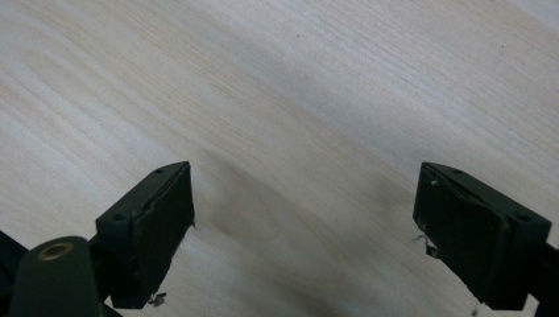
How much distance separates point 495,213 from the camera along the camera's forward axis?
0.063 meters

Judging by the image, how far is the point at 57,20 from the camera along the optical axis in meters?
0.119

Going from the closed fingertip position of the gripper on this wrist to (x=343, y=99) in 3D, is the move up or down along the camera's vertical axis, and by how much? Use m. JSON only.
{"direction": "up", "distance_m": 0.030}

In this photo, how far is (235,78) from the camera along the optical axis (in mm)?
116

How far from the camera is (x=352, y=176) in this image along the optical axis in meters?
0.113

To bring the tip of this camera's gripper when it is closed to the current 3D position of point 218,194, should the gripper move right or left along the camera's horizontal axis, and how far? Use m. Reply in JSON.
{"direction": "left", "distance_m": 0.033}

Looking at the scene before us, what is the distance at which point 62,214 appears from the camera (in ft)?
0.381

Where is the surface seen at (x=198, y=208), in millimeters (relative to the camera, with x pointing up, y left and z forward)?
(-20, 32, 115)

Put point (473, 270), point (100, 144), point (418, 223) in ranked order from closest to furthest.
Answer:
point (473, 270), point (418, 223), point (100, 144)

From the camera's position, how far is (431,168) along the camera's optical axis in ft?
0.285

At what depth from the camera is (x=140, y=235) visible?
2.37 inches

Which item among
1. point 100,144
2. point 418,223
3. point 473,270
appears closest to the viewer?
point 473,270

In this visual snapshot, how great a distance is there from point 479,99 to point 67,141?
0.167 m

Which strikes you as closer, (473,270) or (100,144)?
(473,270)

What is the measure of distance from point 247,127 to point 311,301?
0.073m

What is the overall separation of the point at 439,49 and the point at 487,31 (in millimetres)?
20

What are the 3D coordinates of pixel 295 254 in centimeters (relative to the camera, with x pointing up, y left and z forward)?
(-3.8, -0.7, 11.3)

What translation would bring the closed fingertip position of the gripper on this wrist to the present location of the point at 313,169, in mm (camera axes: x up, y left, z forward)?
(2, -5, 1)

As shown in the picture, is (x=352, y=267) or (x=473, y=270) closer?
(x=473, y=270)

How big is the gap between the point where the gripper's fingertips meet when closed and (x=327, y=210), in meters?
0.017

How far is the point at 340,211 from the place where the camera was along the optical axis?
113 millimetres

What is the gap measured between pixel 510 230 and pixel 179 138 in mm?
108

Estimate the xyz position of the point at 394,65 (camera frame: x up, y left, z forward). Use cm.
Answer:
(3.7, -4.6, 11.4)

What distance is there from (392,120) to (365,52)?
0.097 ft

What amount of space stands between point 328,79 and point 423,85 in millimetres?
38

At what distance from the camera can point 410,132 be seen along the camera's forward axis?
4.46 inches
